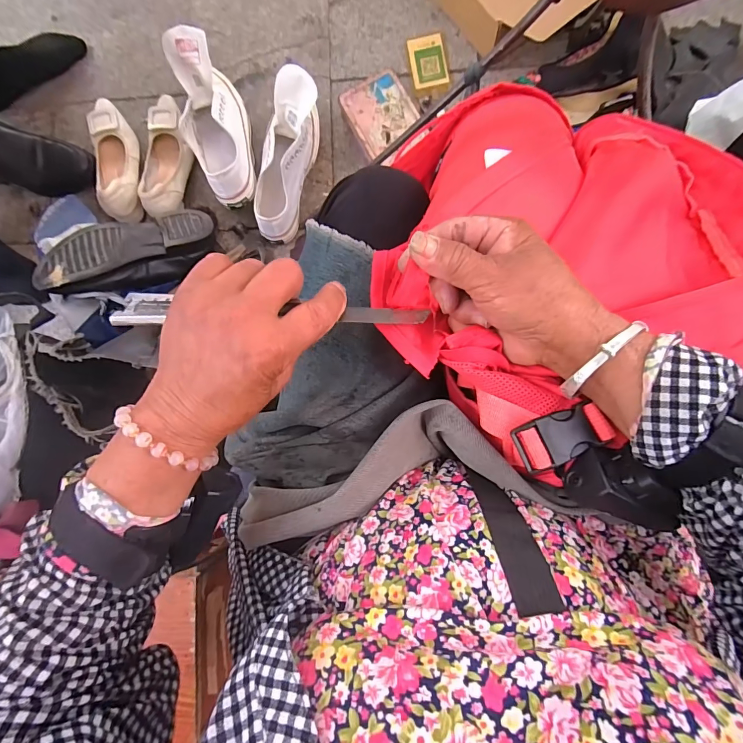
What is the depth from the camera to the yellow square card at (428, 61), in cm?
73.6
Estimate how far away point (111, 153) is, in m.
0.696
